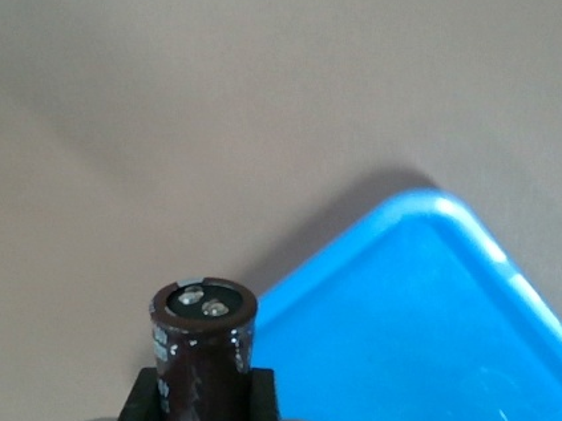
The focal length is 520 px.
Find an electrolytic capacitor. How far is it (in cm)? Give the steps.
Position in the image: (203, 403)
Opposite edges: (160, 391), (249, 391)
Apparent size = 249 - 160 = 89 px
Physical size ≈ 2.4 cm
Distance = focal length × physical size / apparent size = 520 × 2.4 / 89 = 14.0 cm
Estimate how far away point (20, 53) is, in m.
0.323
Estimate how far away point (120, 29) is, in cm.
31.3
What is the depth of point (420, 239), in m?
0.328
